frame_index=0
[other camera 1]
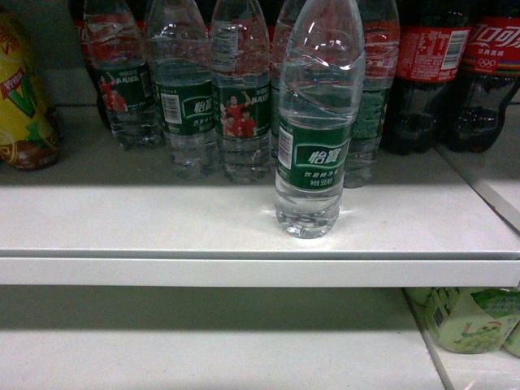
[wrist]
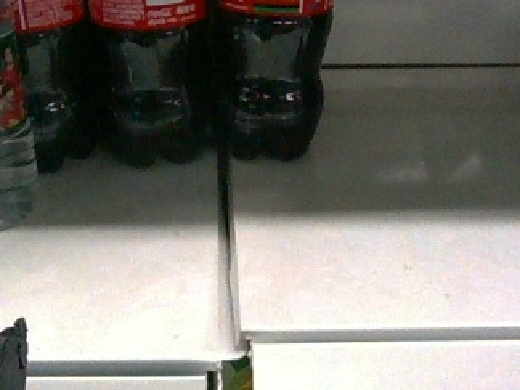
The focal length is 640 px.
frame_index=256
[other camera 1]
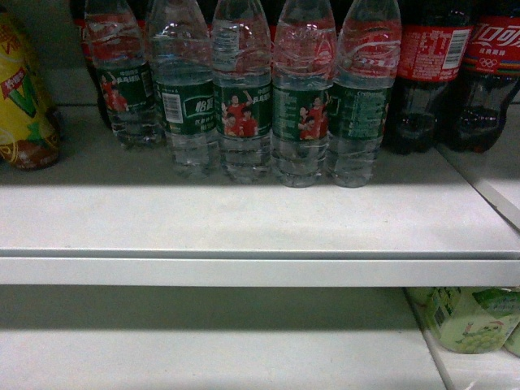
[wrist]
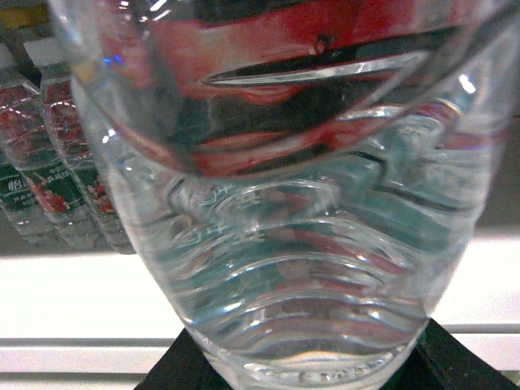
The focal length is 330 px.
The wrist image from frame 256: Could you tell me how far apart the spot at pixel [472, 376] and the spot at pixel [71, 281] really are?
It comes to 41.8 centimeters.

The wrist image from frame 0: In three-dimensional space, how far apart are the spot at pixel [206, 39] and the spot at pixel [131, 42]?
Somewhere around 5.2 centimeters.

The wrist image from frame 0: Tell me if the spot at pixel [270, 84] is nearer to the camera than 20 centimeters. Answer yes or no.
No.

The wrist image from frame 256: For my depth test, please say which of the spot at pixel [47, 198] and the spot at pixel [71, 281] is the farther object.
My answer is the spot at pixel [71, 281].

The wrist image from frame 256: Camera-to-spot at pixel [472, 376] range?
The spot at pixel [472, 376] sits about 6.1 centimeters away.

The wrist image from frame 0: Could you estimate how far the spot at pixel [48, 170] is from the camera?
Close to 43.9 centimeters.

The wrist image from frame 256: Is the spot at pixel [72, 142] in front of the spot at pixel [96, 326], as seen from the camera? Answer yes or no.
Yes.

